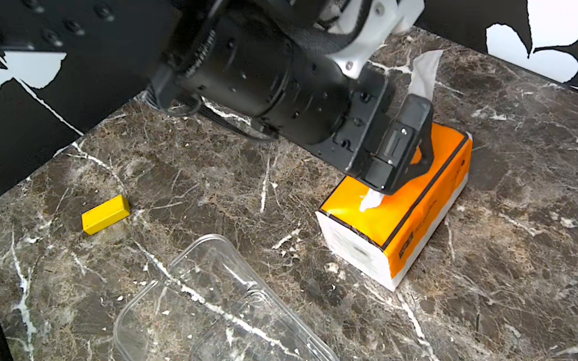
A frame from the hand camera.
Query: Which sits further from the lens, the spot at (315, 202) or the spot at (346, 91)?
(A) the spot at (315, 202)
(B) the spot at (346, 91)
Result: (A) the spot at (315, 202)
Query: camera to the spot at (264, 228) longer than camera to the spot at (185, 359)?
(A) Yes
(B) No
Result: (A) Yes
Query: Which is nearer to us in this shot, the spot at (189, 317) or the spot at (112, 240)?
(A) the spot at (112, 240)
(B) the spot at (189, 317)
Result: (B) the spot at (189, 317)
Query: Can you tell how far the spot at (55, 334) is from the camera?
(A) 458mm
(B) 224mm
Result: (A) 458mm
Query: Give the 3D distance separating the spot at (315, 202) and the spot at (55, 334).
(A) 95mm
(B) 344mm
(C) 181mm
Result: (B) 344mm
